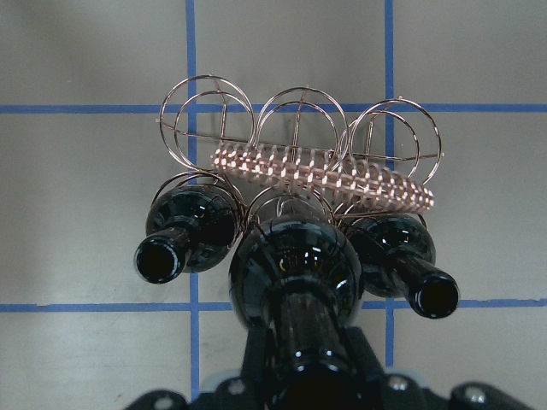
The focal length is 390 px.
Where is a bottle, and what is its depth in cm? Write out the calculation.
Pixel: (192, 219)
Endpoints: (171, 190), (197, 271)
Size in pixels = sqrt((197 - 171)^2 + (271 - 190)^2) = 85 px
True size ≈ 6.7 cm
Depth = focal length * true size / size in pixels = 390 * 6.7 / 85 = 30.7 cm
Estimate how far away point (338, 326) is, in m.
0.144
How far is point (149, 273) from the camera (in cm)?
22.4
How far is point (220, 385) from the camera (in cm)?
11.3
